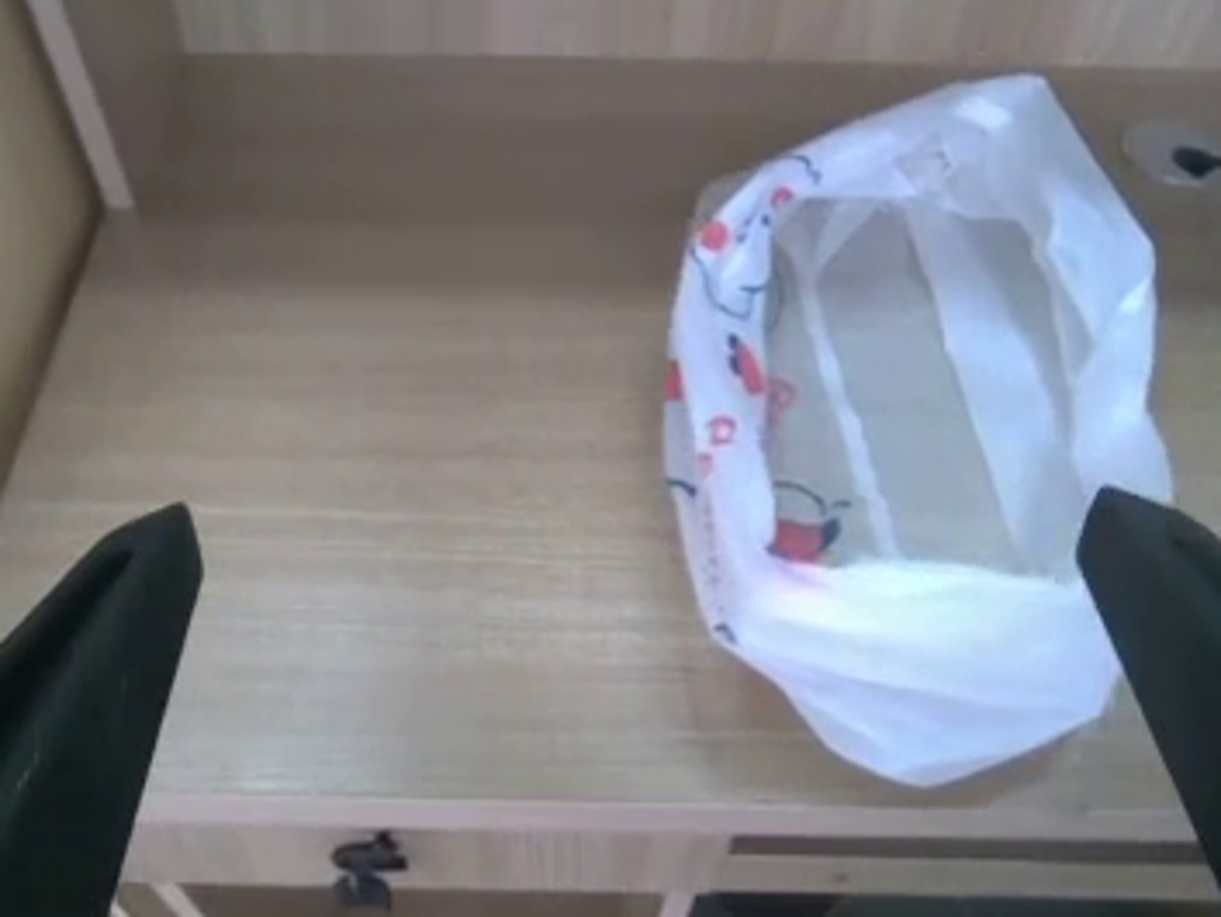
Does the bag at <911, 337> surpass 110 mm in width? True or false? True
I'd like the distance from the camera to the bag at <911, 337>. Close to 55.3 cm.
